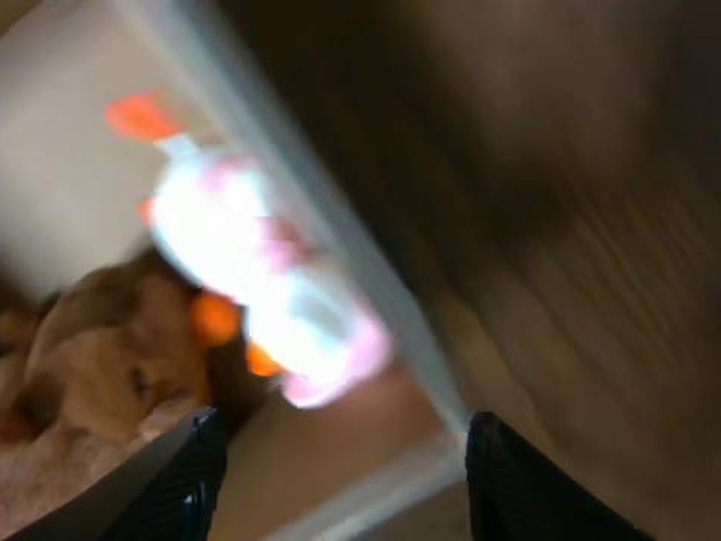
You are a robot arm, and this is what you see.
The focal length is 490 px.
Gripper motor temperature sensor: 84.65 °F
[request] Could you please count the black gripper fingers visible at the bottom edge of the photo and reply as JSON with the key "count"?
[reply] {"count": 2}
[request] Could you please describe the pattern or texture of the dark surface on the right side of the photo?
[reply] It is dark brown with a streaky, wood-like grain.
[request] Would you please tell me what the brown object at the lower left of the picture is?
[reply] A brown plush toy
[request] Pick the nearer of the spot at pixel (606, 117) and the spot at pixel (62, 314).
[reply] The spot at pixel (62, 314).
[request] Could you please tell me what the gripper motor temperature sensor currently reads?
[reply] The gripper motor temperature sensor reads 84.65 °F.
